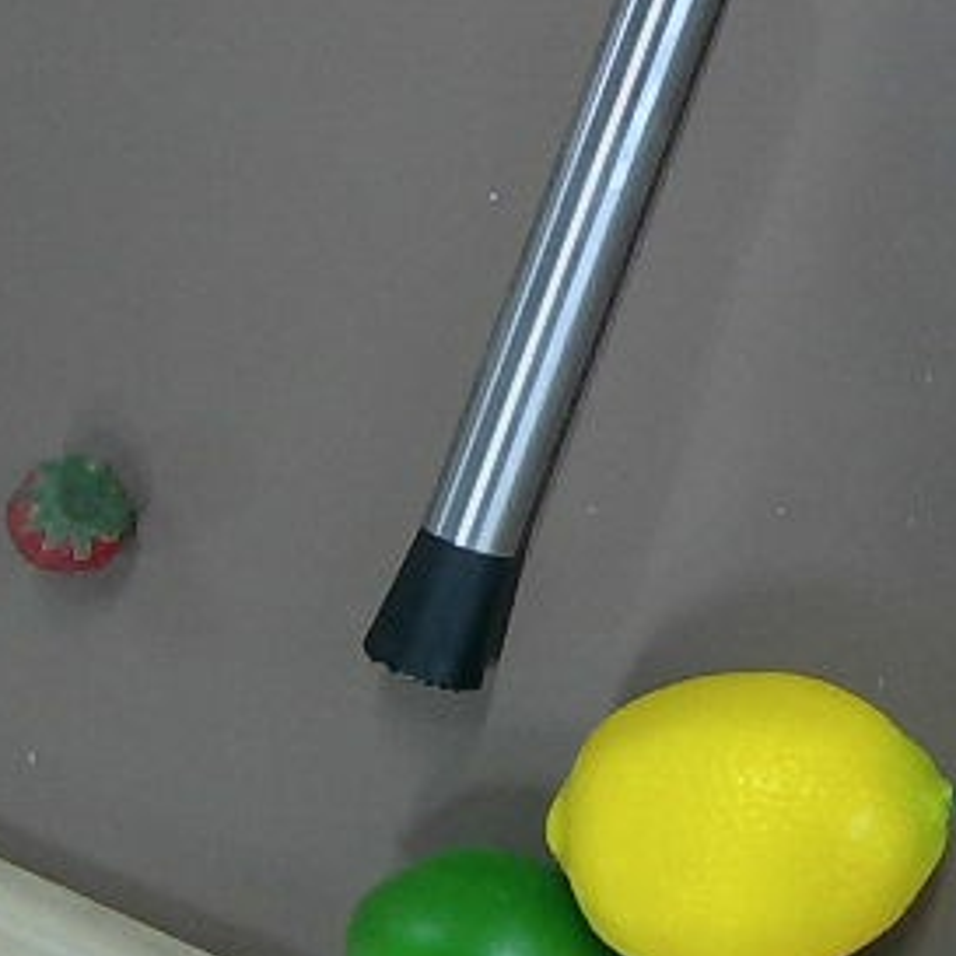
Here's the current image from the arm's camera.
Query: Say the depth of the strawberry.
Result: approximately 43.8cm
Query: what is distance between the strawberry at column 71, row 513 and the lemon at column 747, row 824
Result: approximately 21.1cm
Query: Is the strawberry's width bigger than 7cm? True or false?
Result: false
